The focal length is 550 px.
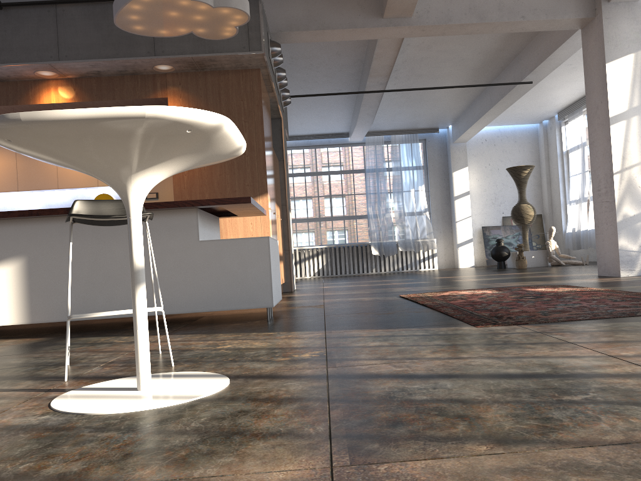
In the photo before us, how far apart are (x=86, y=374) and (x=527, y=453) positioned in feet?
6.68

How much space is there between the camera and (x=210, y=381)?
7.02 feet

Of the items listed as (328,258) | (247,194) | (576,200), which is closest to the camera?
(247,194)

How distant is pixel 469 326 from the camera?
3.26 m

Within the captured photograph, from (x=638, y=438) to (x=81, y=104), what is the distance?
6.74m

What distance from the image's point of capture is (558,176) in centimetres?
1508

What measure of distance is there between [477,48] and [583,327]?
790cm

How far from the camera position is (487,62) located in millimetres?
10414

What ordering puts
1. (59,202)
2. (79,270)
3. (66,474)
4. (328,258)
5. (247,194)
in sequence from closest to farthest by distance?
(66,474), (79,270), (247,194), (59,202), (328,258)

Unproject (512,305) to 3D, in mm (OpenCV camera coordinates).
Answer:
(1288, 402, 4228)

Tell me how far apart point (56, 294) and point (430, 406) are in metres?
3.59

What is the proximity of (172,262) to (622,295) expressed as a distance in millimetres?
3594

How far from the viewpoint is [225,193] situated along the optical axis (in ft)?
20.9

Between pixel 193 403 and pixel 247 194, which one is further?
pixel 247 194

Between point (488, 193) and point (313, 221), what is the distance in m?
5.10

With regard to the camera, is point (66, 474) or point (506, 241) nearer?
point (66, 474)

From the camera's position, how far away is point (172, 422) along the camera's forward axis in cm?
161

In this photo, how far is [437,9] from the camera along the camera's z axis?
23.2ft

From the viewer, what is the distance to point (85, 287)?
4241 mm

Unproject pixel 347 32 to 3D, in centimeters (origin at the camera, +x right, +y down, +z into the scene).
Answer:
(4, -283, 715)

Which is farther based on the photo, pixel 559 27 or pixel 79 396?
pixel 559 27

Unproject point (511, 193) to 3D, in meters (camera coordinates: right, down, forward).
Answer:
(4.83, -1.71, 15.96)

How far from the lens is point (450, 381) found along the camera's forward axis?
190cm
